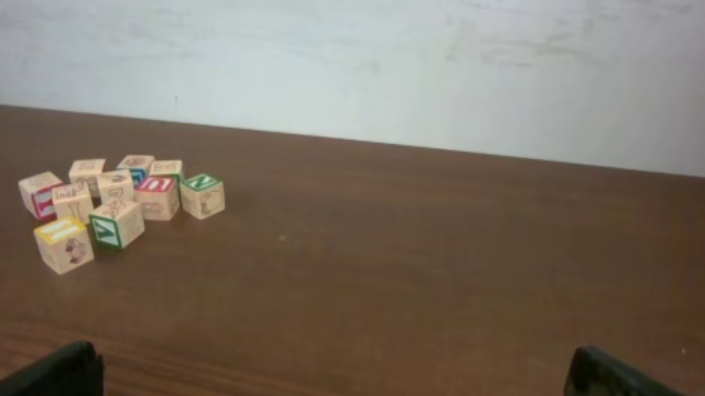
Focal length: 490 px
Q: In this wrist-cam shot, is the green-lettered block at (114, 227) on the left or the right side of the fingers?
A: left
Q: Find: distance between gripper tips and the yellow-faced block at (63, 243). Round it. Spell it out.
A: thirty-five centimetres
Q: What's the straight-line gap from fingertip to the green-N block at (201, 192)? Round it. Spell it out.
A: thirty-eight centimetres
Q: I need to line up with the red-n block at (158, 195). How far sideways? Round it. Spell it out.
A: sixteen centimetres left
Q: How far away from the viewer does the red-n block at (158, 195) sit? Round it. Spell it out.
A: forty-four centimetres
